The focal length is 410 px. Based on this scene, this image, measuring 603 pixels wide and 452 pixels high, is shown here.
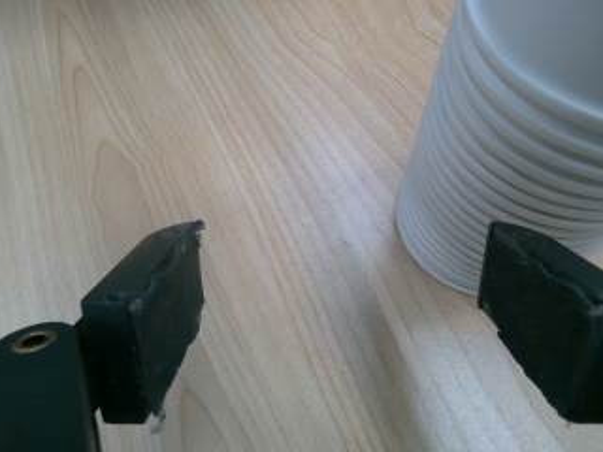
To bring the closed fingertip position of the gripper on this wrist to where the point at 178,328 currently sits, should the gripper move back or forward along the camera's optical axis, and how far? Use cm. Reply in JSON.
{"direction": "back", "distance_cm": 2.7}

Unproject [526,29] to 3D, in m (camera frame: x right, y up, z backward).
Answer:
(0.041, 0.035, -0.072)

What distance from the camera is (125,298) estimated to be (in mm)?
67

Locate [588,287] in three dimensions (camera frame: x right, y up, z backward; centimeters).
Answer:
(4.8, -1.0, -6.7)

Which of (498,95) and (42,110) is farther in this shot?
(42,110)

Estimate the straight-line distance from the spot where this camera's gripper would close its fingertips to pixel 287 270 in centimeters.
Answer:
5.9

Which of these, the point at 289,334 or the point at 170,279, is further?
the point at 289,334

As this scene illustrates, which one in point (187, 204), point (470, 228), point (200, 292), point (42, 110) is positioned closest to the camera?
point (200, 292)

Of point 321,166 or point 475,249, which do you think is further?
point 321,166

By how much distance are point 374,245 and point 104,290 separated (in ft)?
0.39

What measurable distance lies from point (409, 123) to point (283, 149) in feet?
0.20

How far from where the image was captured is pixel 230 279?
0.17 m

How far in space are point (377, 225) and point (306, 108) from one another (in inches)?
2.84

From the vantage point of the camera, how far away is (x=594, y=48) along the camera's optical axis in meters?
0.07

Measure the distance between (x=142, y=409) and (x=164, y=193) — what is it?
5.19 inches

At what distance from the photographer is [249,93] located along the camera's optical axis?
21.1 cm

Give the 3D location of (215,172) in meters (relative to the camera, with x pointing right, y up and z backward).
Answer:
(-0.040, 0.025, -0.191)

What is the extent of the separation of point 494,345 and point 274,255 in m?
0.09

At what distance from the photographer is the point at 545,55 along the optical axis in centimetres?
7.1

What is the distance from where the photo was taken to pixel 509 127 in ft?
0.28

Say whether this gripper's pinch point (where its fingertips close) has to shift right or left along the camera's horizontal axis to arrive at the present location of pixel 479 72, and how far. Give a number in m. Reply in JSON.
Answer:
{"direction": "right", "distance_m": 0.027}

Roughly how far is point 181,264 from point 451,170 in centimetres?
7.5

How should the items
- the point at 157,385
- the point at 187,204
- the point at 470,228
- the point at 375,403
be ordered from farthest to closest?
the point at 187,204, the point at 375,403, the point at 470,228, the point at 157,385

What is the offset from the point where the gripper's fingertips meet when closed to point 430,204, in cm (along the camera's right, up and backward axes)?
(3.2, 1.6, -2.3)

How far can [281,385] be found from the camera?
0.15 m

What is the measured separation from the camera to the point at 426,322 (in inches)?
6.14

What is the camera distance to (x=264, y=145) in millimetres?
196
